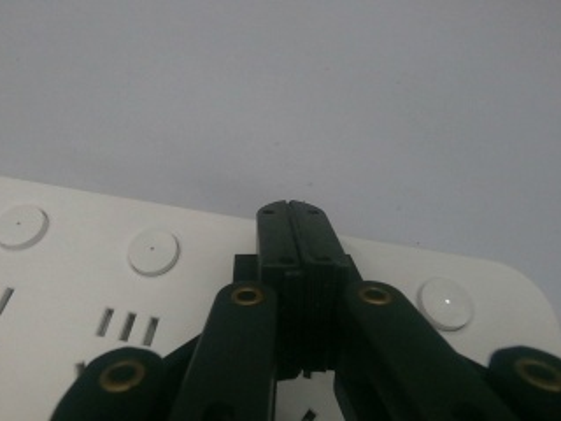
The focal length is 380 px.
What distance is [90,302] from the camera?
0.099 m

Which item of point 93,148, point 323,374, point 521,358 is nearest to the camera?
point 521,358

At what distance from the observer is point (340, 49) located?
0.709 feet

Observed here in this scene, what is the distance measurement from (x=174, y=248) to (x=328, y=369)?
0.055 metres

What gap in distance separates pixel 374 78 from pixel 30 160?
0.173 m

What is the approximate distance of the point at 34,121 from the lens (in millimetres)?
169

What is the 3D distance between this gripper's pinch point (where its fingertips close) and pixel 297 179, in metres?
0.058

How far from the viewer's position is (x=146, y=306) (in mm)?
100

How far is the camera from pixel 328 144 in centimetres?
17.9

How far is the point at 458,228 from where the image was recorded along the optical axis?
0.528 feet

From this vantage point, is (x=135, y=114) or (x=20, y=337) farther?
(x=135, y=114)

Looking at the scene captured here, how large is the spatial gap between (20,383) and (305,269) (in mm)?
76

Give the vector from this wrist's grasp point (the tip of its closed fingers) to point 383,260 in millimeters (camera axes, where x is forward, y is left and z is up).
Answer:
(2, -31, -8)

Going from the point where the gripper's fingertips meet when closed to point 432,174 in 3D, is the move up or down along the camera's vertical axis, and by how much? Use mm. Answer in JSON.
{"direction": "up", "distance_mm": 22}

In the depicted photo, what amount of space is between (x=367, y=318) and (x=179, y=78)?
17.0cm

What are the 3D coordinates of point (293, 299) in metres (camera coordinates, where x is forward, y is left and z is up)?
(0.072, -0.002, -0.017)

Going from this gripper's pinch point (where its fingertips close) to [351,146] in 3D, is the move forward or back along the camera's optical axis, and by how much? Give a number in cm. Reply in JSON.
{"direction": "forward", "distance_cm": 6.6}

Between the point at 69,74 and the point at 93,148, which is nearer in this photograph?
the point at 93,148

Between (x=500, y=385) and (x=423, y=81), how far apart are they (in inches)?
7.22

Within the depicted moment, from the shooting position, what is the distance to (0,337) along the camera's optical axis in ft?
0.299

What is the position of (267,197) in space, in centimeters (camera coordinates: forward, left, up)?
(16.0, 0.6, 0.6)

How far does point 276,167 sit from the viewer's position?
16.9 cm

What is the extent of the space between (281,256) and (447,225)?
0.110 metres

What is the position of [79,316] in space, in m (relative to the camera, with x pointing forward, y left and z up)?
(0.096, 0.053, -0.028)

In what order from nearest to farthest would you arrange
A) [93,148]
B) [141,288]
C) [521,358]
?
[521,358] → [141,288] → [93,148]

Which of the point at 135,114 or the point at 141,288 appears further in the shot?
the point at 135,114

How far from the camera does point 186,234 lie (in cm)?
11.3
